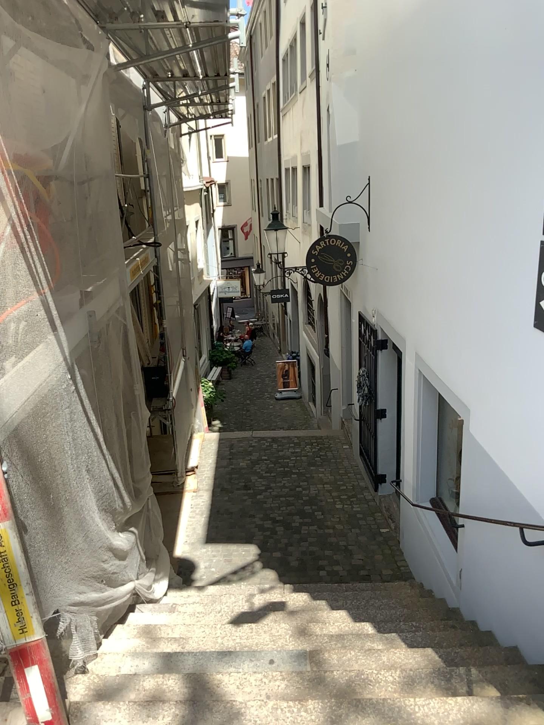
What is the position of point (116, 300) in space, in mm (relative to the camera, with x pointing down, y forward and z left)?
(-447, 4477, 1165)

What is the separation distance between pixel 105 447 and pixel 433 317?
2.49 metres

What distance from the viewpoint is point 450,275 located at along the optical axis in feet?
13.1

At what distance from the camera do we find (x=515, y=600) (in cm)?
321

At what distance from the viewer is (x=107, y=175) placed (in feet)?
14.2

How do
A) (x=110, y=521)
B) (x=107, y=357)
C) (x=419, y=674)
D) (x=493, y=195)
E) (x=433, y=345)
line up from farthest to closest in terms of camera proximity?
(x=433, y=345), (x=107, y=357), (x=110, y=521), (x=493, y=195), (x=419, y=674)

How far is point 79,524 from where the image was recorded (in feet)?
10.2

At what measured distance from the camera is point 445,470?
4434 millimetres

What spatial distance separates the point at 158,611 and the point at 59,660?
1.85 meters

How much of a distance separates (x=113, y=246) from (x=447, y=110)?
250 centimetres

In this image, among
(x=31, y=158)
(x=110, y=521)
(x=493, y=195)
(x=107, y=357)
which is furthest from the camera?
(x=107, y=357)

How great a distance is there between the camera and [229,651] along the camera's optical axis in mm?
3387

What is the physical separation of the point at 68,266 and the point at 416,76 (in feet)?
9.86

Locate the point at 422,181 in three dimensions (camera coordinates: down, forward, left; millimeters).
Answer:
(-1333, 4484, -1108)

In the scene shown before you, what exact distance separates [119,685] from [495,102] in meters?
3.45

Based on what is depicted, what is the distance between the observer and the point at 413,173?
4.70 meters

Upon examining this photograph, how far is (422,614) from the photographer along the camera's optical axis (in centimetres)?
412

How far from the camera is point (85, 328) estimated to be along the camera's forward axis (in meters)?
3.49

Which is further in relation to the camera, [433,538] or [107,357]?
[433,538]

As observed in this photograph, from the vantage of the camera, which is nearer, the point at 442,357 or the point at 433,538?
the point at 442,357

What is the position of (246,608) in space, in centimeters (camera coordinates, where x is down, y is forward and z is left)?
(177, 428, 19)

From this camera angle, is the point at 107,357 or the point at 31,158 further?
the point at 107,357

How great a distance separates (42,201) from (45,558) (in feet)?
5.22
